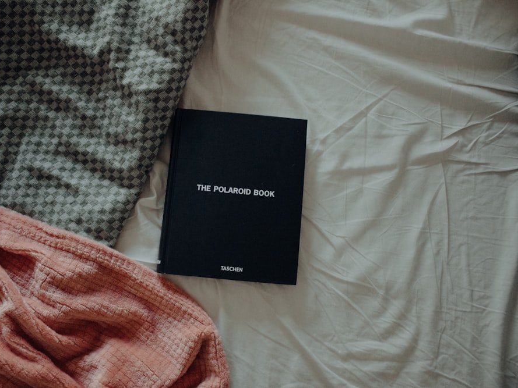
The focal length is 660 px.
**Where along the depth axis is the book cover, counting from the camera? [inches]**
38.7 inches.

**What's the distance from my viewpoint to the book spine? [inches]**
38.7 inches.

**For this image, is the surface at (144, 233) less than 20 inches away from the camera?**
No.

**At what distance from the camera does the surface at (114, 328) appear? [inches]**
37.6 inches.

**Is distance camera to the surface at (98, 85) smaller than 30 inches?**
No.

